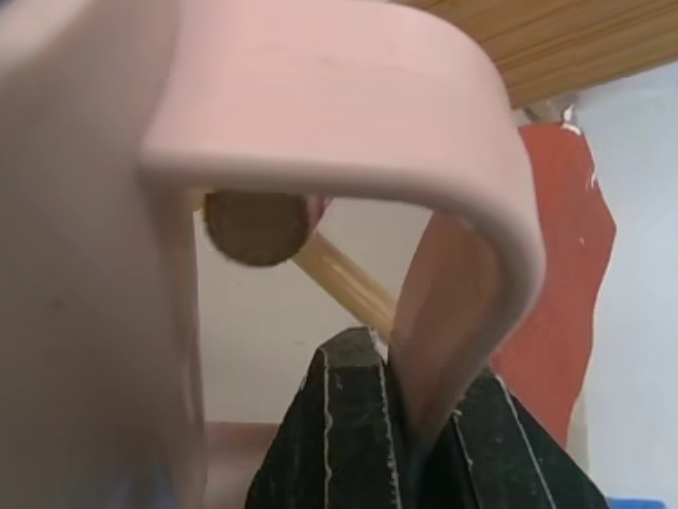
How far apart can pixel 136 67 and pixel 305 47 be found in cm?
1.4

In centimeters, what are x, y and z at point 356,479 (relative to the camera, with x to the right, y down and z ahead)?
(0.2, 2.0, 6.3)

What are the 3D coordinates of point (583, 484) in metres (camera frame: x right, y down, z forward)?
(0.022, 0.021, 0.064)

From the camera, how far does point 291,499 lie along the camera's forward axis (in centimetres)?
6.2

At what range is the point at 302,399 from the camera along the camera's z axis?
7.5 cm

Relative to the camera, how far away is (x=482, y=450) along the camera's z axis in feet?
0.215

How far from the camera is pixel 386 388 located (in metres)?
0.075

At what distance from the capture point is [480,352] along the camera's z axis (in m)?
0.063

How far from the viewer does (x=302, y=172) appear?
54mm

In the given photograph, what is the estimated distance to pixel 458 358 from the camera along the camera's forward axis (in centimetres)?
6.4

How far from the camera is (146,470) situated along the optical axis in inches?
3.10

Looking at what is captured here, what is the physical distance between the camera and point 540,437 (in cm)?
6.8

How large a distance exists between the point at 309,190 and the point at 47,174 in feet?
0.066

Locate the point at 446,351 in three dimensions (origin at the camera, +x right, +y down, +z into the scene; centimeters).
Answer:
(1.0, 0.9, 6.5)
